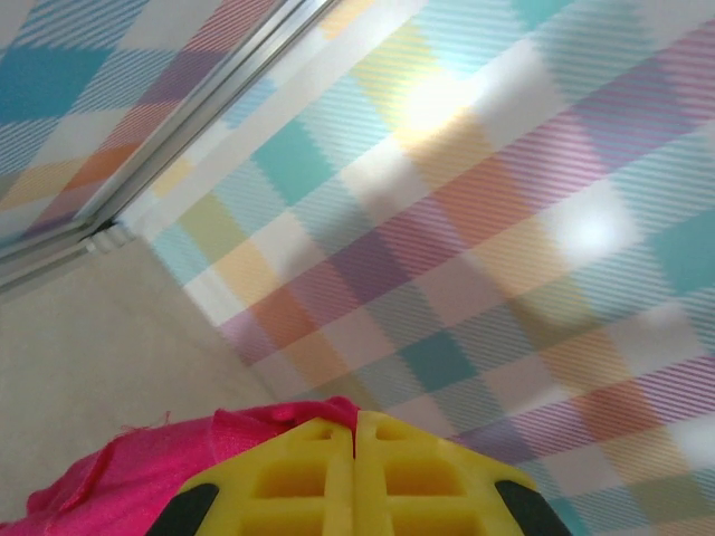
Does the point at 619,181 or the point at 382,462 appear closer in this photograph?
the point at 382,462

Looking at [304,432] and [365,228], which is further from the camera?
[365,228]

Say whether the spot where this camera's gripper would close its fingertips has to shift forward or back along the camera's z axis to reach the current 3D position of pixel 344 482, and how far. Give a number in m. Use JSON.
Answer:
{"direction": "back", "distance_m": 0.029}

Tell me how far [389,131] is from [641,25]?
26.8cm

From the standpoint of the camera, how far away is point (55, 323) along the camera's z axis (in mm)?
539

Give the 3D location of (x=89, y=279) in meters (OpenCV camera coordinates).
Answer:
(-0.361, 0.014, 0.601)

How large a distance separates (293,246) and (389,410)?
309 mm

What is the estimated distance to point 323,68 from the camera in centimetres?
52.1

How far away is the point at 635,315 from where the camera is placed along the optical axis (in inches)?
21.09

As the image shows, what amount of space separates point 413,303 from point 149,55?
1.399 ft

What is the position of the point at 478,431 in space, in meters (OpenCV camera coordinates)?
(0.198, 0.252, 0.679)

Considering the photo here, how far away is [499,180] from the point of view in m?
0.516

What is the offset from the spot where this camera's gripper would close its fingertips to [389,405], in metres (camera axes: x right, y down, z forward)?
(0.061, 0.185, 0.615)

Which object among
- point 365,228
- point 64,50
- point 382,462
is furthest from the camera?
point 365,228

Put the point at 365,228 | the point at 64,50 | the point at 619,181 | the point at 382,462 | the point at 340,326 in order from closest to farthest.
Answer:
1. the point at 382,462
2. the point at 64,50
3. the point at 619,181
4. the point at 365,228
5. the point at 340,326

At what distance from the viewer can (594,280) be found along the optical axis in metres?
0.532

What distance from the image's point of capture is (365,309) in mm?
644

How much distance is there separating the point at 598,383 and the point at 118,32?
66.4cm

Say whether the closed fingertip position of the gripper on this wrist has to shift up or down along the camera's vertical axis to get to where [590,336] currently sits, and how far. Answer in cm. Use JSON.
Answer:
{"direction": "down", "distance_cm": 5.2}

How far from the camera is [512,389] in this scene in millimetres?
630

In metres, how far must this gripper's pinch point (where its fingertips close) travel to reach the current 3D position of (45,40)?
0.341

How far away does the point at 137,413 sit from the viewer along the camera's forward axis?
56.8cm

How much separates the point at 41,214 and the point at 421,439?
65.3 centimetres

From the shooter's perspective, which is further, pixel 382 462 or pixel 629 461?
pixel 629 461

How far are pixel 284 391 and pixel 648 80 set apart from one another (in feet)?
2.166

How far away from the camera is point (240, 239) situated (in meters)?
0.655

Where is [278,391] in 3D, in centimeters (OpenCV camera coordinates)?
(-12.6, 21.2, 76.2)
